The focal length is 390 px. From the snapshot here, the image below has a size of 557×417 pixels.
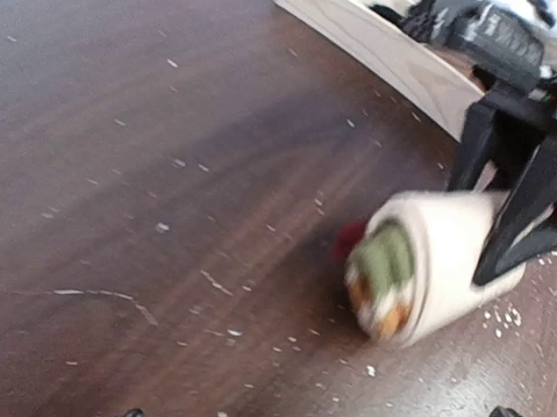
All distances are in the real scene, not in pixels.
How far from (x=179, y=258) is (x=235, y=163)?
0.244 feet

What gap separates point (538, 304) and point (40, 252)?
306 millimetres

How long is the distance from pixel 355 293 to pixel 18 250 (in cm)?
17.7

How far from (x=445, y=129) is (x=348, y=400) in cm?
23.8

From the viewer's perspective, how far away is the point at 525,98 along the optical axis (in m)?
0.16

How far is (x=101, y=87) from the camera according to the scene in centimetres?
26.9

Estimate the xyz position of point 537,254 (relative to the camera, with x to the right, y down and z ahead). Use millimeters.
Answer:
(126, 21, 160)

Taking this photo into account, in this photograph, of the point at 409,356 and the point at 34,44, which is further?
the point at 34,44

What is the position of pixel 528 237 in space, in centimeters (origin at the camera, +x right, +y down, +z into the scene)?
(11.9, 1.2, 16.0)

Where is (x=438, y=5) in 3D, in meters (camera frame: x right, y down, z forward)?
(0.051, -0.069, 0.111)

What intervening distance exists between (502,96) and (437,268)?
0.10 meters

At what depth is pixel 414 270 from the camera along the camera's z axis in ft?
0.47

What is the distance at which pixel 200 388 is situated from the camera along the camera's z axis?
159mm

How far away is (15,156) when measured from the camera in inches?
8.61

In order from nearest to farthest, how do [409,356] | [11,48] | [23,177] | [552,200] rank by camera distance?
[552,200] < [409,356] < [23,177] < [11,48]

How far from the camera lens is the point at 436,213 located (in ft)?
0.49

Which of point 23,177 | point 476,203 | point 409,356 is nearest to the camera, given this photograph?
point 476,203

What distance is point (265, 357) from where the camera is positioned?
173 mm

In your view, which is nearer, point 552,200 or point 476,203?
point 552,200

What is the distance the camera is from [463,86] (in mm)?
275

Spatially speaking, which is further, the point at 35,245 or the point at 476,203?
the point at 35,245

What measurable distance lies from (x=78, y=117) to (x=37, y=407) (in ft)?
0.61

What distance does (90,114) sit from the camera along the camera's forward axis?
250mm
